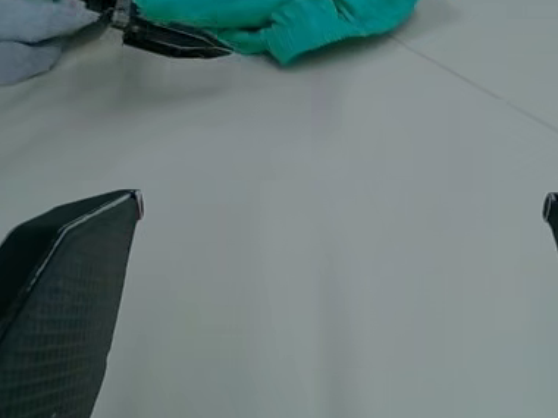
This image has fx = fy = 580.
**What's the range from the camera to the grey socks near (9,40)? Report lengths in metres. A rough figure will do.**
approximately 0.48 m

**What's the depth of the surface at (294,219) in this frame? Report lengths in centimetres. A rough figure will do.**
approximately 30 cm

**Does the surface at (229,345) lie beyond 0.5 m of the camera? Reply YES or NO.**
NO

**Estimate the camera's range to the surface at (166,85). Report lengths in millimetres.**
approximately 434 mm

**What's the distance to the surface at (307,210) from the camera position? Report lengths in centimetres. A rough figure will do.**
approximately 31 cm

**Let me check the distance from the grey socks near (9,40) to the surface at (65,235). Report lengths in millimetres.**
approximately 476 mm

